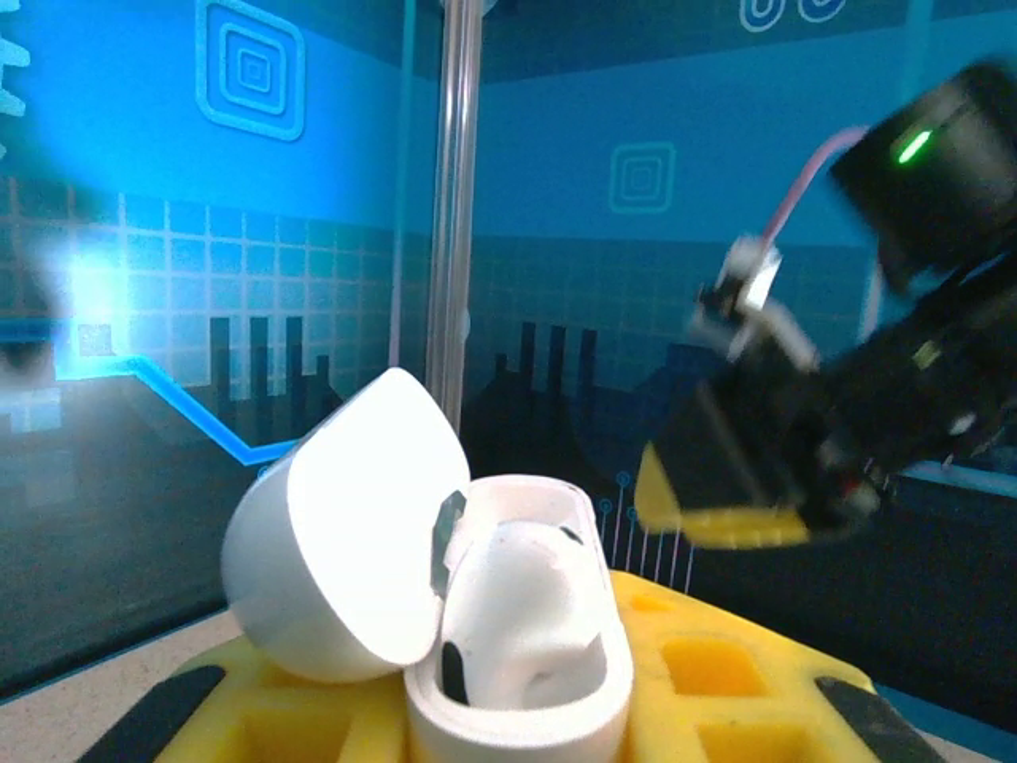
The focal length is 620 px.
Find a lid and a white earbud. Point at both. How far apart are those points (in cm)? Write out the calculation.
Lid: at (375, 472), depth ≈ 7.1 cm
White earbud: at (525, 608), depth ≈ 6.3 cm
Difference across the image ≈ 2.1 cm
Depth difference = 7.1 − 6.3 = 0.8 cm
Straight-line distance = √(difference across the image² + depth difference²) = √(2.1² + 0.8²) = 2.2 cm
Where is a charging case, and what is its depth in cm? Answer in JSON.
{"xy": [347, 541], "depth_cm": 5.9}
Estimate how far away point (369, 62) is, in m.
0.70
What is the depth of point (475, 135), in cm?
80.8
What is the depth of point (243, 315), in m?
0.63
